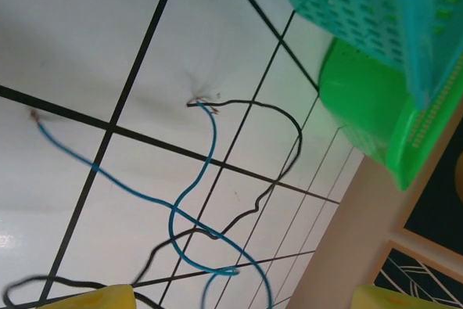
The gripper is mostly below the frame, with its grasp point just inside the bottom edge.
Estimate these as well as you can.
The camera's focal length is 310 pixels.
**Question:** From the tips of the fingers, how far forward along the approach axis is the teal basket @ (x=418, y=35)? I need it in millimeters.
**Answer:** 56

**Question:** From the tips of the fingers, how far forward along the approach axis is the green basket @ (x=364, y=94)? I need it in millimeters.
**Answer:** 192

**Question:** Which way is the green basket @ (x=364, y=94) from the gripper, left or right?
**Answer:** right

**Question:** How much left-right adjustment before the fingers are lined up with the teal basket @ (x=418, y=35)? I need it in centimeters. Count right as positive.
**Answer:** 6.3

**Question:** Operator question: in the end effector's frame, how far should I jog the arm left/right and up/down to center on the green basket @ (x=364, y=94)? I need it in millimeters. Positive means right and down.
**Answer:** (100, -28)

